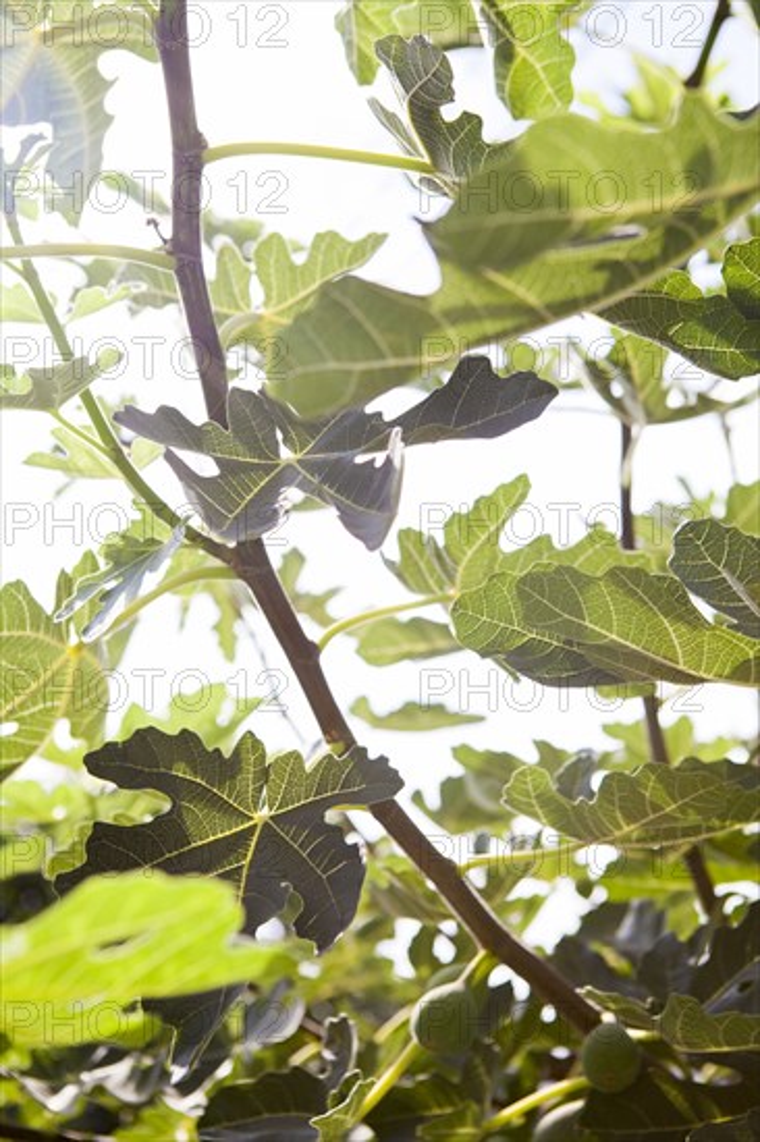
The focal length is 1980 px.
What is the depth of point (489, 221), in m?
0.687
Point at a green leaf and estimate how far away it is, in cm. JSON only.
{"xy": [331, 449], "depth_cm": 89.5}
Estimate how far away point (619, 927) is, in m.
1.194
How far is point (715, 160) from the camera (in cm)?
71.2
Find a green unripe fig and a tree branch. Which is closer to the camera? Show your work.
Green unripe fig: pixel (445, 1020), depth: about 98.1 cm
Tree branch: pixel (650, 700), depth: about 114.7 cm
Comparison: 98.1 < 114.7
Closer: green unripe fig
